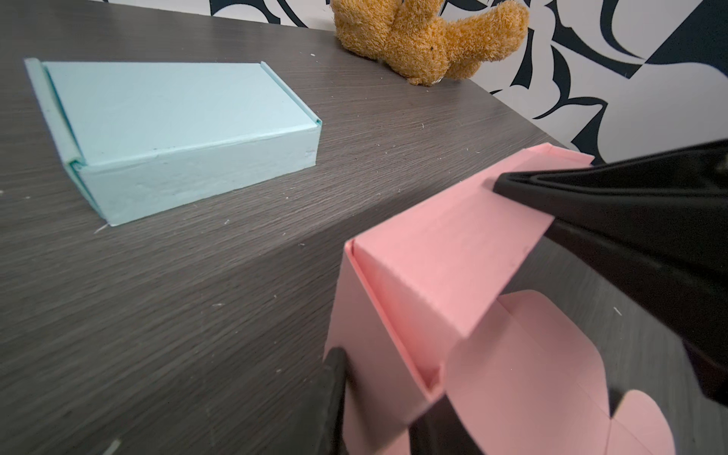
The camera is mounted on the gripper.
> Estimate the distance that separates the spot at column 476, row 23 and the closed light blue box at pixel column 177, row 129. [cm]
About 44.5 centimetres
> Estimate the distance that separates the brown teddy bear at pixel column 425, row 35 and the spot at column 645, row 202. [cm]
About 43.0 centimetres
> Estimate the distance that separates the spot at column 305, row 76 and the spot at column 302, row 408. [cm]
About 37.7 centimetres
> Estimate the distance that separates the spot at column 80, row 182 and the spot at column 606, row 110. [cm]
About 75.1 centimetres
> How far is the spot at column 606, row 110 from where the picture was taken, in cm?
About 51.2 centimetres
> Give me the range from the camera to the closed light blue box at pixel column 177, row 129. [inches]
About 6.4 inches
